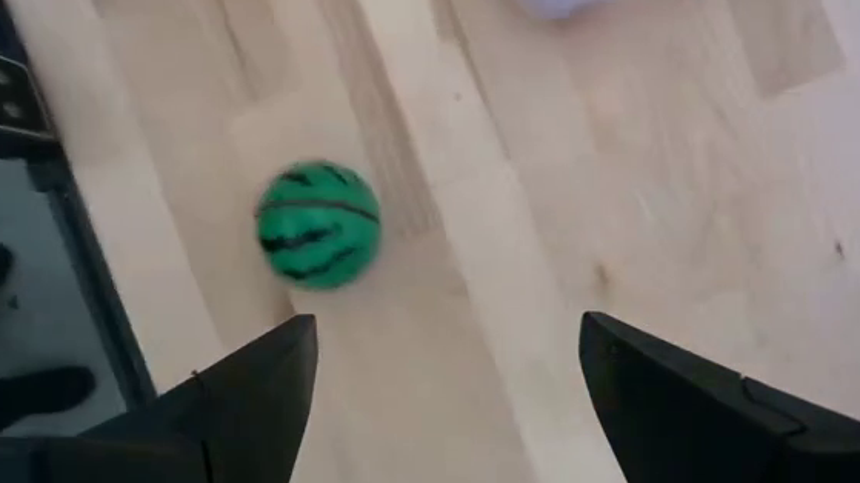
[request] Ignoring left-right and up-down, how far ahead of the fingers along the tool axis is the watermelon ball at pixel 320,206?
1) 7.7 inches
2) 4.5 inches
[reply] 2
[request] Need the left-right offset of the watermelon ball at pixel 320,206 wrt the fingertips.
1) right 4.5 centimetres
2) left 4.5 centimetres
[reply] 2
